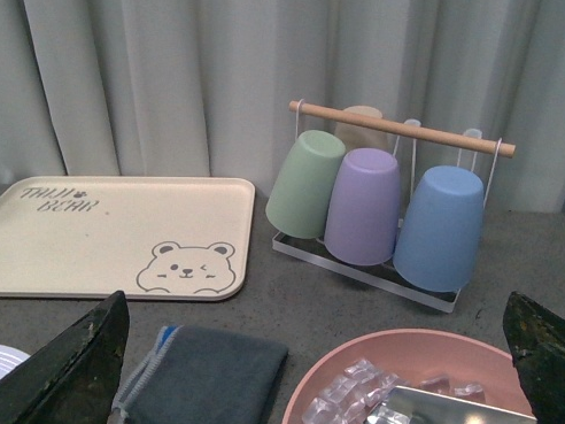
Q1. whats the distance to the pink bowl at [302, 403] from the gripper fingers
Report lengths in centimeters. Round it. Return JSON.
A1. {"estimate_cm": 23}

